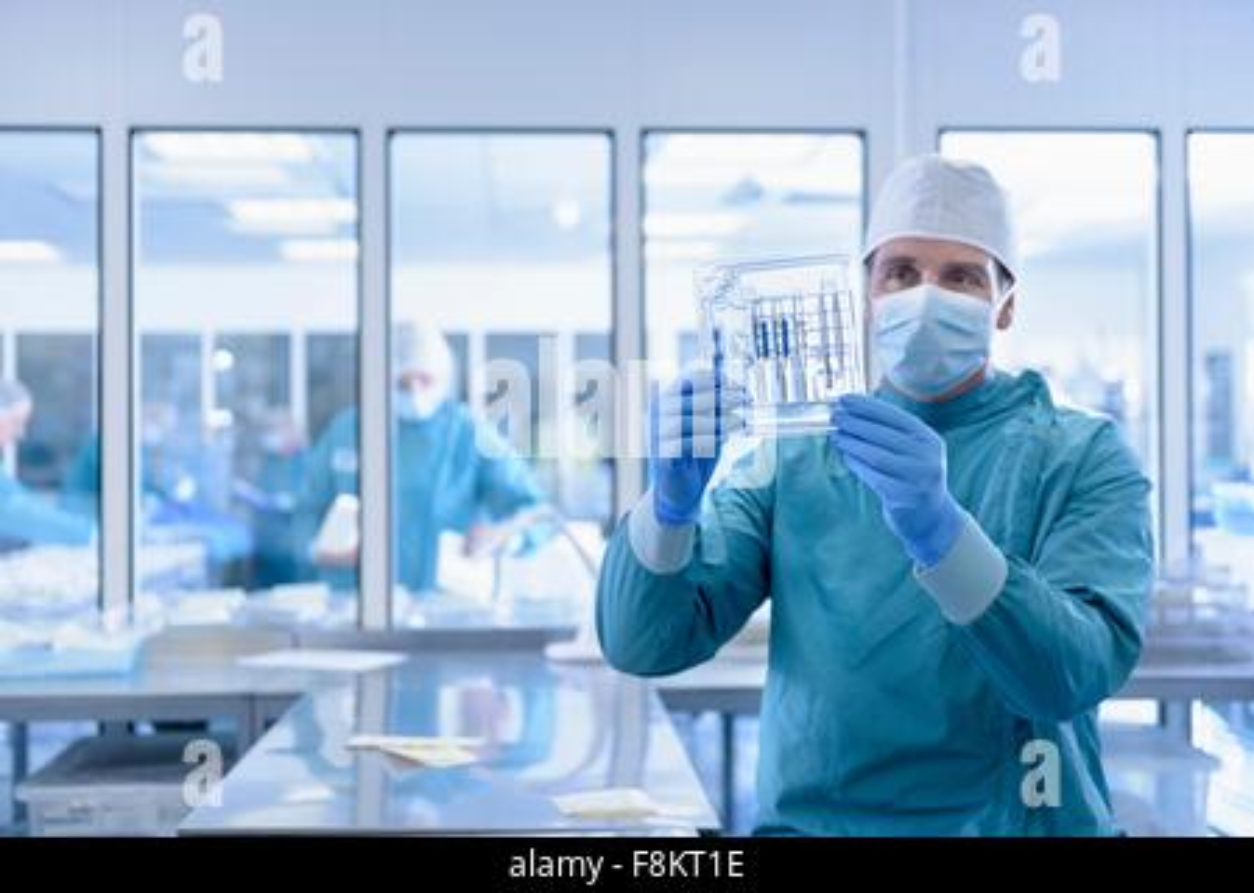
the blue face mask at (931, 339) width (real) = 0.15 m
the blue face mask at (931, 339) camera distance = 2.74 m
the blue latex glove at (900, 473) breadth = 0.09 m
